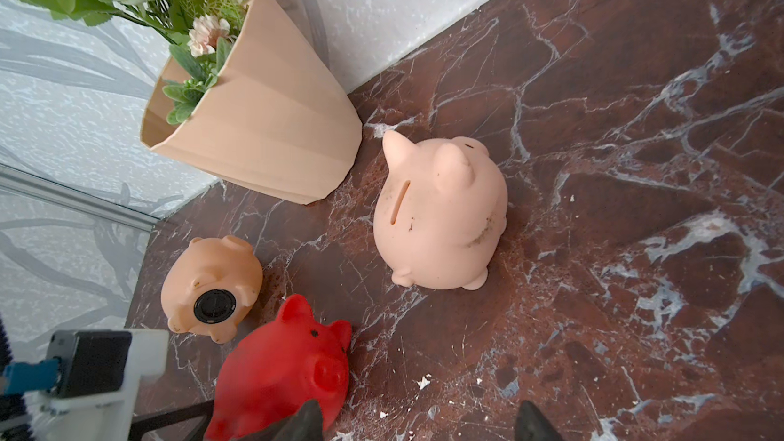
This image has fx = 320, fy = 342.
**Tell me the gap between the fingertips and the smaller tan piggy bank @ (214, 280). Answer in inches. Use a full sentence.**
The straight-line distance between the gripper tips and the smaller tan piggy bank @ (214, 280) is 14.4 inches.

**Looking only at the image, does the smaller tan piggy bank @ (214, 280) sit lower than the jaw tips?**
Nope.

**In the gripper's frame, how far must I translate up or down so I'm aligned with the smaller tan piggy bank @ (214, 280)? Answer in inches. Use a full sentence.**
The up/down offset of the smaller tan piggy bank @ (214, 280) from the tool axis, in the end effector's frame, is 4.9 inches down.

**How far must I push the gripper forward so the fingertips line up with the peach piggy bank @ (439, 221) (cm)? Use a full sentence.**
Along the gripper's pointing direction, the peach piggy bank @ (439, 221) lies ahead of the fingertips by 13.4 centimeters.

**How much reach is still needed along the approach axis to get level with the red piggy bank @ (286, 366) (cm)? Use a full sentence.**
Looking down the gripper's axis, the fingertips are behind the red piggy bank @ (286, 366) by 12.8 centimeters.

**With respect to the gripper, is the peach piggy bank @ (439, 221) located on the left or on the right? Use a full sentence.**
The peach piggy bank @ (439, 221) lies to the gripper's right.

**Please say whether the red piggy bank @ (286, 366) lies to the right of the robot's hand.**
Nope

